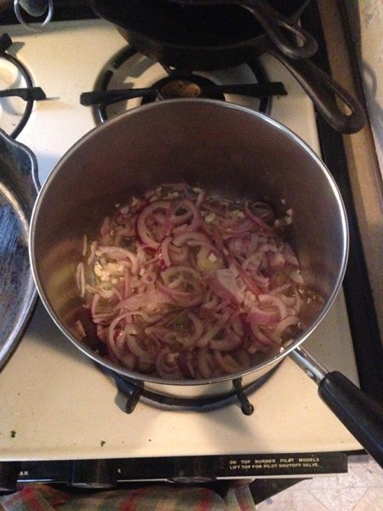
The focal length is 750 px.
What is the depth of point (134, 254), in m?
0.730
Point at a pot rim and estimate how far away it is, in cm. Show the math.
Pixel: (228, 376)
Opposite edges: (31, 269), (345, 218)
Apparent size = √((345 − 31)² + (269 − 218)²) = 318 px
Physical size ≈ 23.9 cm
Distance from the camera = focal length × physical size / apparent size = 750 × 23.9 / 318 = 56.4 cm
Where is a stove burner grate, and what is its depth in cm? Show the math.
Pixel: (177, 86)
Opposite edges: (80, 96), (282, 86)
Apparent size = √((282 − 80)² + (96 − 86)²) = 202 px
Physical size ≈ 19.5 cm
Distance from the camera = focal length × physical size / apparent size = 750 × 19.5 / 202 = 72.4 cm
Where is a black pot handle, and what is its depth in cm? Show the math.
Pixel: (324, 93)
Opposite edges: (267, 43), (361, 129)
Apparent size = √((361 − 267)² + (129 − 43)²) = 127 px
Physical size ≈ 10.3 cm
Distance from the camera = focal length × physical size / apparent size = 750 × 10.3 / 127 = 60.8 cm
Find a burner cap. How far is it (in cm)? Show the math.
Pixel: (181, 88)
Opposite edges: (142, 99), (222, 94)
Apparent size = √((222 − 142)² + (99 − 94)²) = 80 px
Physical size ≈ 7.7 cm
Distance from the camera = focal length × physical size / apparent size = 750 × 7.7 / 80 = 72.2 cm
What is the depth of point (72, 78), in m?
0.734
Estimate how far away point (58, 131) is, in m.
0.712
